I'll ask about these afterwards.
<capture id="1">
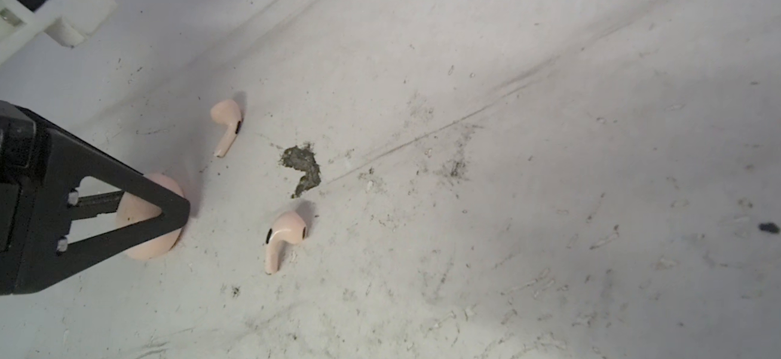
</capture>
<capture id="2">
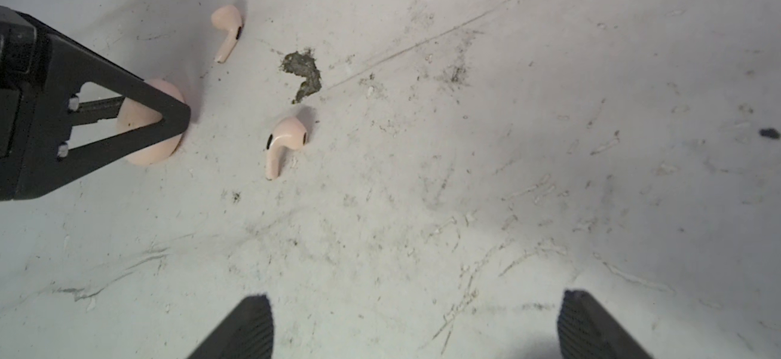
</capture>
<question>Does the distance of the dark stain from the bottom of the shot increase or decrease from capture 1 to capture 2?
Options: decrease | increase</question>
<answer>increase</answer>
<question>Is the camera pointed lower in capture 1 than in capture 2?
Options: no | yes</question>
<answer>no</answer>
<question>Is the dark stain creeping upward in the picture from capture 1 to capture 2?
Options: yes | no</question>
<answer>yes</answer>
